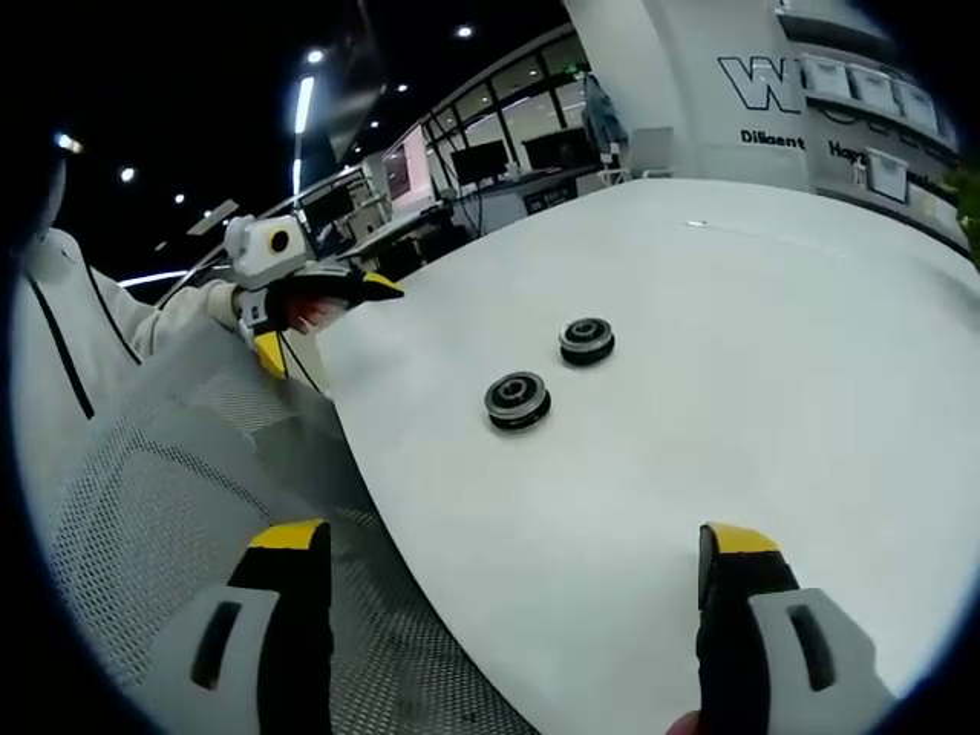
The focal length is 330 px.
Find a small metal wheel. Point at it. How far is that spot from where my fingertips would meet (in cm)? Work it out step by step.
Where the fingertips would meet: at (513, 525), depth ≈ 12.5 cm
Small metal wheel: at (518, 401), depth ≈ 20.8 cm
Forward = object depth - fingertip depth = 20.8 - 12.5 = 8.3 cm
Right of the fingertips ≈ 0.6 cm
Down from the fingertips ≈ -4.6 cm
Total distance = sqrt(forward^2 + right^2 + down^2) = sqrt(8.3^2 + 0.6^2 + (-4.6)^2) = 9.5 cm
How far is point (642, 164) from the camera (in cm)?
178.4
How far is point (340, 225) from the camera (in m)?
3.172
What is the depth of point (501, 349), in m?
0.301
